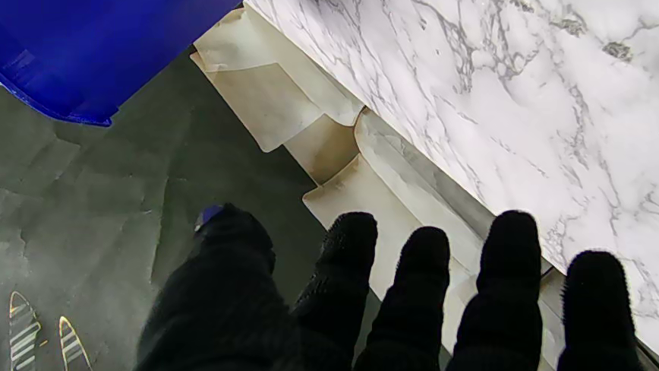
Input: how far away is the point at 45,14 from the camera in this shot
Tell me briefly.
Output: Close to 29.5 centimeters.
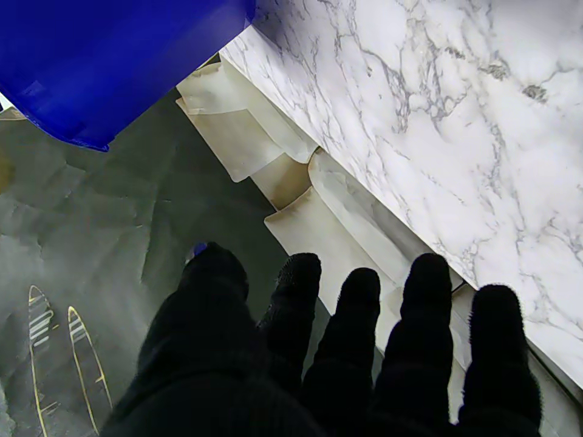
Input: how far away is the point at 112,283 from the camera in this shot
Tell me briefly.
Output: Close to 75.4 centimeters.
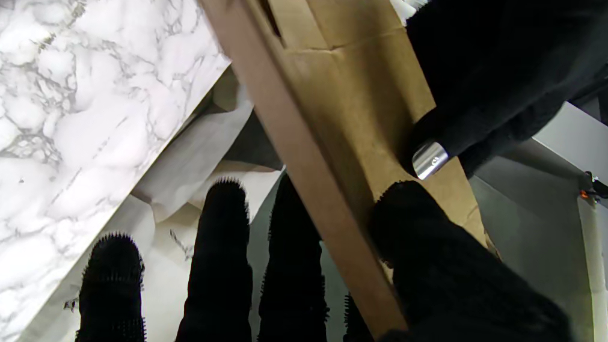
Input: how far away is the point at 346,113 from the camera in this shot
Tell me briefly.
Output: Close to 12.9 centimeters.
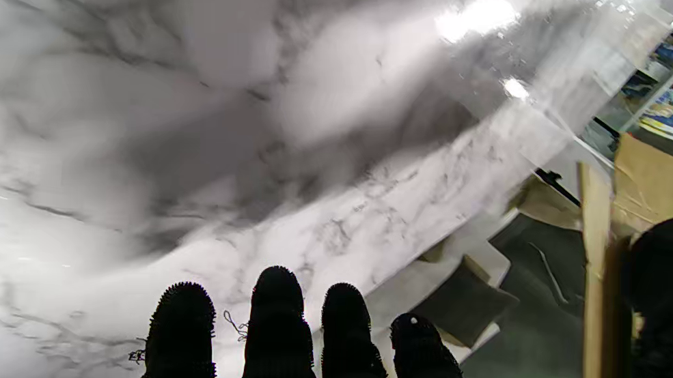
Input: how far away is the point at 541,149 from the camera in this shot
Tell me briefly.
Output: Close to 60.8 centimeters.
